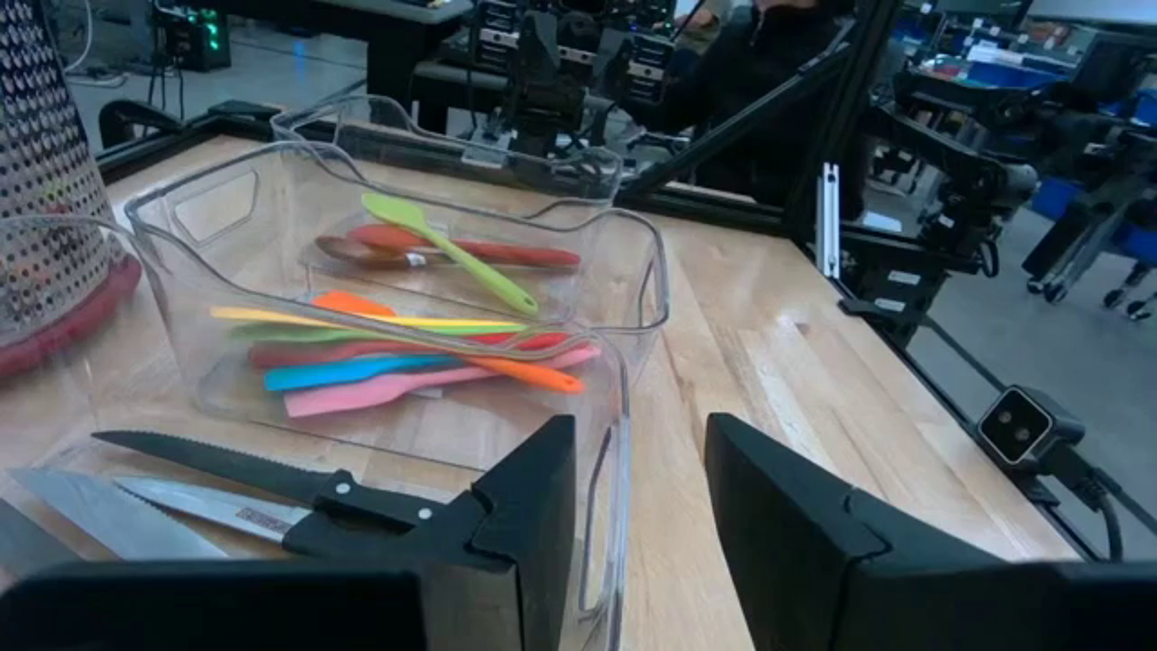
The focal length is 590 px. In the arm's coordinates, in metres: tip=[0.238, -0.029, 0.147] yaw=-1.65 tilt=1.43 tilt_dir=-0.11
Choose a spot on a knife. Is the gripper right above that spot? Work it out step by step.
Knife: at (118, 518)
Spot straight below the gripper: below the image
Error right in the image ≈ -0.169 m
Error up in the image ≈ 0.079 m
Image right, in the arm's axes = (cos(yaw), sin(yaw)) = (cos(-1.65), sin(-1.65)) = (-0.079, -0.997)
Image up, in the arm's axes = (-sin(yaw), cos(yaw)) = (0.997, -0.079)
Move = error right × image right + error up × image up = -0.169 × (-0.079, -0.997) + 0.079 × (0.997, -0.079) = (0.092, 0.162) m
Goal = tip + move = (0.238, -0.029) + (0.092, 0.162) = (0.330, 0.133) m
Distance to move = √(0.092² + 0.162²) = 0.186 m
Lined up (within 0.02 m)? 0.186 ≥ 0.02, so no
